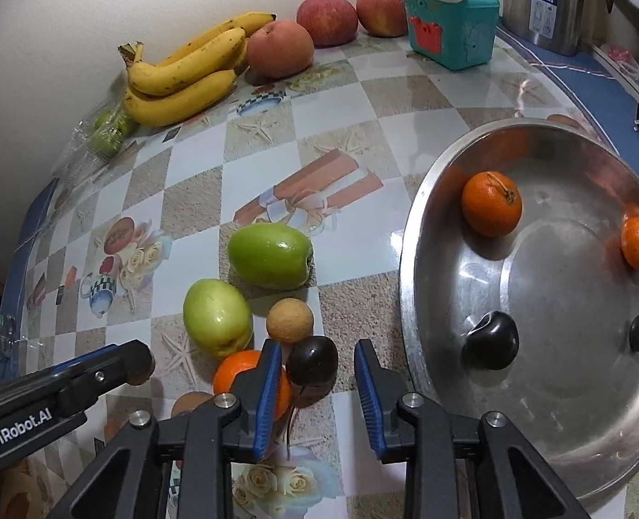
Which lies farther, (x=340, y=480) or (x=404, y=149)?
(x=404, y=149)

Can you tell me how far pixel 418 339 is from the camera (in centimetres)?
10.9

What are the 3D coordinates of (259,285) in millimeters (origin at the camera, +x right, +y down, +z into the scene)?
(-33, 14, 155)

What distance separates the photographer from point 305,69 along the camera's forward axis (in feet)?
0.859

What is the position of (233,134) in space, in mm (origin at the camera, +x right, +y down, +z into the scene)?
(-79, -118, 238)

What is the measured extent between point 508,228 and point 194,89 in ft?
1.059

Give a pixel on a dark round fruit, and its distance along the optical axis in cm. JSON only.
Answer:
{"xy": [313, 360], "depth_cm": 12.7}

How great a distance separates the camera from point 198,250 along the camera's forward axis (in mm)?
197

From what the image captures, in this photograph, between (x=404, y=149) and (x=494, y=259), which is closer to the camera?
(x=494, y=259)

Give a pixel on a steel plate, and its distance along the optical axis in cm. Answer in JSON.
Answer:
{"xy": [413, 253], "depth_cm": 12.4}

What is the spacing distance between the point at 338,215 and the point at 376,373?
0.110 meters

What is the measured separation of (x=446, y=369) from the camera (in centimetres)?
11.8

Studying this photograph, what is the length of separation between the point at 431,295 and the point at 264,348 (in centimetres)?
8.1

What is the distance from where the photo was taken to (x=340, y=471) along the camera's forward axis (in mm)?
120

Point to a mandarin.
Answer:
[237, 370]

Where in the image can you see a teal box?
[449, 26]

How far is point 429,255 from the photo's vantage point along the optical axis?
0.132 meters

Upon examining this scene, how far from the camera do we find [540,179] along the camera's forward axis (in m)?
0.147

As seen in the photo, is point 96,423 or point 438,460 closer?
point 438,460

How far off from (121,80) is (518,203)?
1.808 feet

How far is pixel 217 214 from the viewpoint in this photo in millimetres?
206
